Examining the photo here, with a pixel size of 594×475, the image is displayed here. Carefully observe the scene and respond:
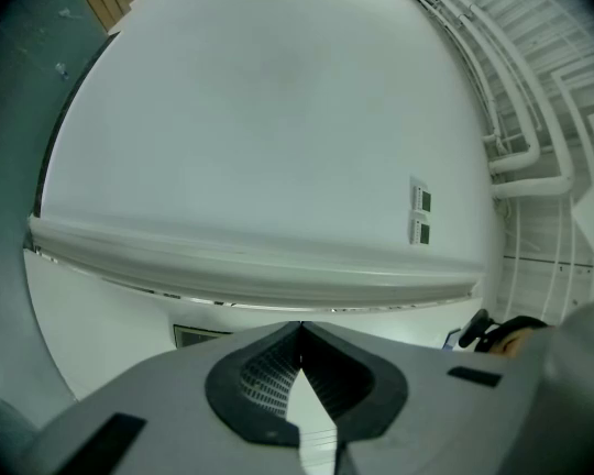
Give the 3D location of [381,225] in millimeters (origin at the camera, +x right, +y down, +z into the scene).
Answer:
(245, -34, 448)

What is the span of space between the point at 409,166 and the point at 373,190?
0.204 m

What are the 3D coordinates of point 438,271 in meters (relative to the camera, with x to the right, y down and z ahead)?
(0.550, 0.131, 0.517)

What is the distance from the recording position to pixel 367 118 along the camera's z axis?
0.431 m

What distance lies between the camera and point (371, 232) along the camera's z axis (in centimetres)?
44.0

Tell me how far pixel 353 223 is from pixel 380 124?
1.162ft

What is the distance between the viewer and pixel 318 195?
1.321 ft

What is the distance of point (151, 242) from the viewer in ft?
1.021

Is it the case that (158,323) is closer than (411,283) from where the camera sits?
Yes

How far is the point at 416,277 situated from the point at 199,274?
25.46 inches

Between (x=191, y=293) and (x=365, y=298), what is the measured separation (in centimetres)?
44.5

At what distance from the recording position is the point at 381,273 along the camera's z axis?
44.4 cm

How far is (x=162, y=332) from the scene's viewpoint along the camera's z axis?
30.6 cm

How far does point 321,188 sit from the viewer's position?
404mm

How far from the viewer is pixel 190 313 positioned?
1.048ft

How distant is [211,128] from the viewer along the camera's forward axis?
1.117 ft

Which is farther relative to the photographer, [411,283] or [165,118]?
[411,283]

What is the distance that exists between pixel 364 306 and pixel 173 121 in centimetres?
72.2

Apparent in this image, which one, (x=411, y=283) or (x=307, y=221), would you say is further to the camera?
(x=411, y=283)

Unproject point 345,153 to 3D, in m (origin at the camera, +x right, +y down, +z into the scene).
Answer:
(0.134, -0.234, 0.417)

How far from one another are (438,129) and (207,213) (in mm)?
963
